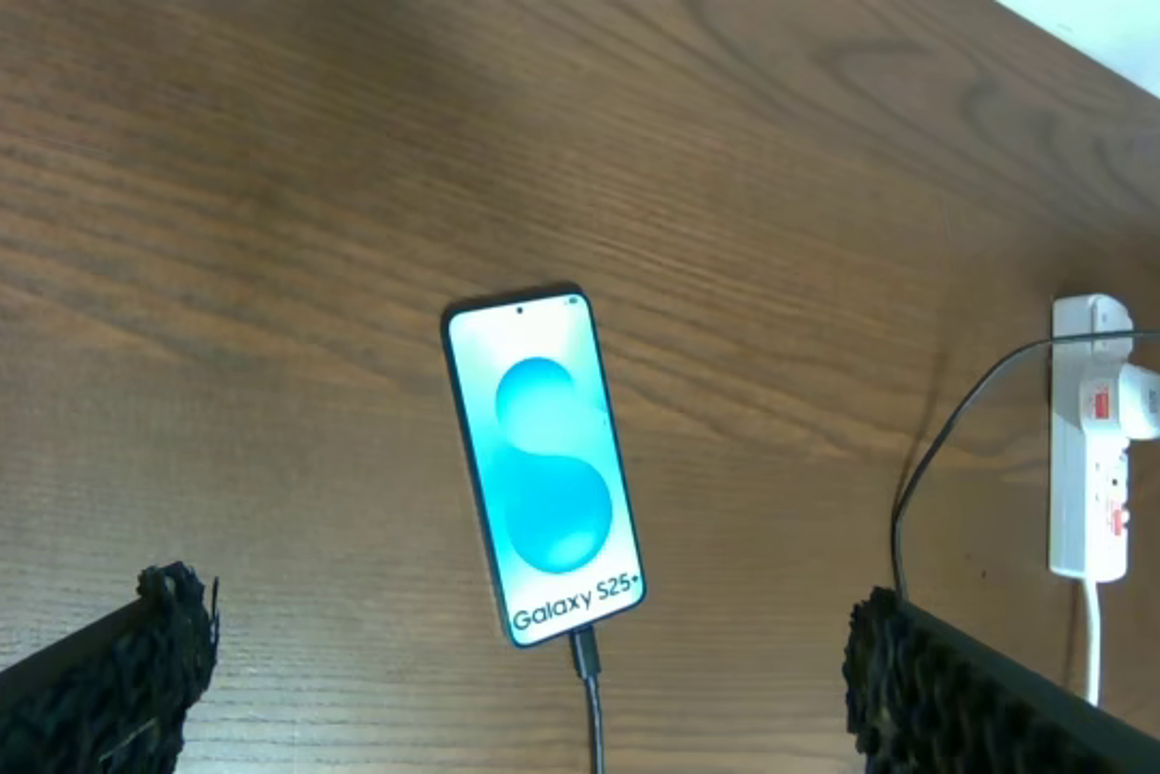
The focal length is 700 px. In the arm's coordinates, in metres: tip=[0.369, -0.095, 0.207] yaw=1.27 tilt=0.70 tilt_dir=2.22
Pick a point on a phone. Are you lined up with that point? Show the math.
Phone: at (520, 342)
Where the gripper would land if lowered straight down: (297, 512)
Gap right in the image ≈ 0.094 m
Gap up in the image ≈ 0.075 m
Image right, in the arm's axes = (cos(yaw), sin(yaw)) = (cos(1.27), sin(1.27)) = (0.296, 0.955)
Image up, in the arm's axes = (-sin(yaw), cos(yaw)) = (-0.955, 0.296)
Move = gap right * image right + gap up * image up = 0.094 * (0.296, 0.955) + 0.075 * (-0.955, 0.296) = (-0.044, 0.112) m
New position = tip + move = (0.369, -0.095) + (-0.044, 0.112) = (0.325, 0.017) m
Length of the move = sqrt((-0.044)^2 + 0.112^2) = 0.120 m
Lined up (within 0.02 m)? 0.120 >= 0.02, so no
